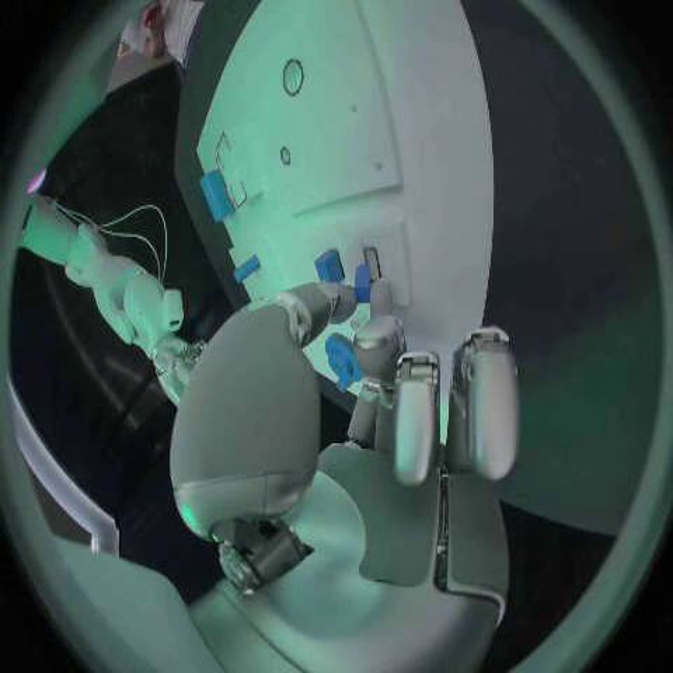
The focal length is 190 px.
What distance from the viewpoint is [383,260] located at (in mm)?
127

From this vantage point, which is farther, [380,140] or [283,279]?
[283,279]

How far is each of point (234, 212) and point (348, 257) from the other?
0.218 metres

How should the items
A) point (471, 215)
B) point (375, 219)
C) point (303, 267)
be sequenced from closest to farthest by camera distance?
1. point (471, 215)
2. point (375, 219)
3. point (303, 267)

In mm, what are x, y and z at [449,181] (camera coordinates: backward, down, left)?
(-77, -65, -58)

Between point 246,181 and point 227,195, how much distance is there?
92 mm

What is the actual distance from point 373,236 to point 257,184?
14.3 centimetres

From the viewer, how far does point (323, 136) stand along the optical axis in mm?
99

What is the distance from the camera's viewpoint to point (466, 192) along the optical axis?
2.93 inches

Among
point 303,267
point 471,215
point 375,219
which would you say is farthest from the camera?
point 303,267

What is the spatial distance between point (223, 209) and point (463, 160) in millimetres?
288

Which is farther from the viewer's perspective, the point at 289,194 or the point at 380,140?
the point at 289,194

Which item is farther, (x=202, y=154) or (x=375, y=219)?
(x=202, y=154)

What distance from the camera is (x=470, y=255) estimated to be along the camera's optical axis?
90mm

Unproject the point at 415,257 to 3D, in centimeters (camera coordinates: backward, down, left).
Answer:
(-11.5, -4.2, -5.0)

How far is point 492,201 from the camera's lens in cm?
6.7

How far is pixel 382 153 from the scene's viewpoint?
86 mm

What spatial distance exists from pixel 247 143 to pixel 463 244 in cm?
21.0

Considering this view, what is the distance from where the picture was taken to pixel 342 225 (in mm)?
133

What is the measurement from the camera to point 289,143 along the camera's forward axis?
0.116 m

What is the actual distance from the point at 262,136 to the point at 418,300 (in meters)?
0.178

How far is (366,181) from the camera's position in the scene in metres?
0.101

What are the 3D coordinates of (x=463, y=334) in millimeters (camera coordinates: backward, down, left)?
(-118, -1, -88)
